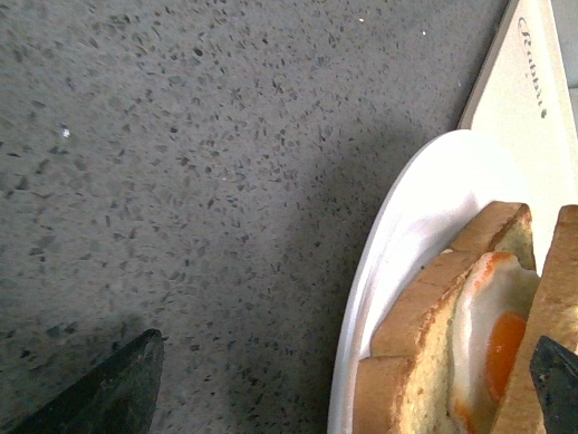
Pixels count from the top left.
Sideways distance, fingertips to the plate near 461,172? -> right: 5.7 cm
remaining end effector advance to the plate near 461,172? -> 10.2 cm
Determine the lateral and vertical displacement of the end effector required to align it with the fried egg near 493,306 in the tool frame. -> right: 7.1 cm; down: 3.8 cm
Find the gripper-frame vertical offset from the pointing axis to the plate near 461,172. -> up: 1.1 cm
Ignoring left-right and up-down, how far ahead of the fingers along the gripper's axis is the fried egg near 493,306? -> 7.7 cm
